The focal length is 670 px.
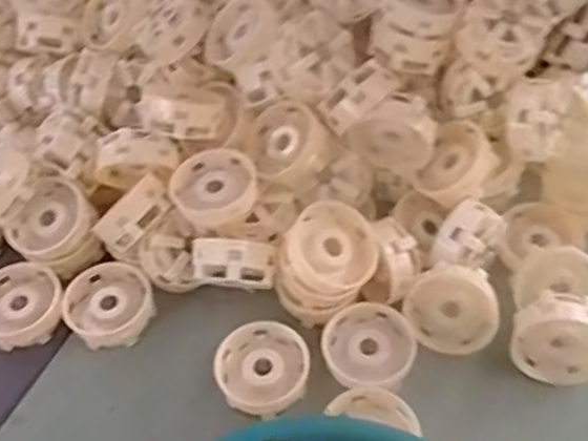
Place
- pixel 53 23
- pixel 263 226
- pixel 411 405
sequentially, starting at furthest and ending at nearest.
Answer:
pixel 53 23
pixel 263 226
pixel 411 405

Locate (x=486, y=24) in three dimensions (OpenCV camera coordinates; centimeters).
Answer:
(14.6, -14.8, 50.2)

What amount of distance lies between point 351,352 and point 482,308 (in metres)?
0.105

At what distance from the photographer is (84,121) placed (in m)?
0.573

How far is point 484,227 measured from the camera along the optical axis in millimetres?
513

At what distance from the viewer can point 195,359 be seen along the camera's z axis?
0.518 meters

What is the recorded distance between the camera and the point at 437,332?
520mm

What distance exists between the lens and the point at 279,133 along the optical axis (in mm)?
554

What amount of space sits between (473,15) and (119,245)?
1.087 feet

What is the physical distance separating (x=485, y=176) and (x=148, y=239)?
10.70 inches

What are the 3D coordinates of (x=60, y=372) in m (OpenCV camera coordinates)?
(-0.184, 0.120, 0.530)

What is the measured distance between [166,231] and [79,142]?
4.40 inches

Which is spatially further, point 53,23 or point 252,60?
point 53,23

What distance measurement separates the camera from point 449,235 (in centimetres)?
51.3

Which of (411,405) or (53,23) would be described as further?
(53,23)

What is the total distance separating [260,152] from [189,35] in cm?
11.6

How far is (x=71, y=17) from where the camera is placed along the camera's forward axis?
625mm

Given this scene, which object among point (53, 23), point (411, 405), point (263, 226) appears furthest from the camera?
point (53, 23)

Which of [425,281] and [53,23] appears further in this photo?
[53,23]

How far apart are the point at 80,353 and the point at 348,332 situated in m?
0.214

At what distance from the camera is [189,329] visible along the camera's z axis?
1.779 feet

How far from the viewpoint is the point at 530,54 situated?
512 millimetres

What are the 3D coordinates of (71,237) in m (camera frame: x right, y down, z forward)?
(-0.182, 0.014, 0.553)
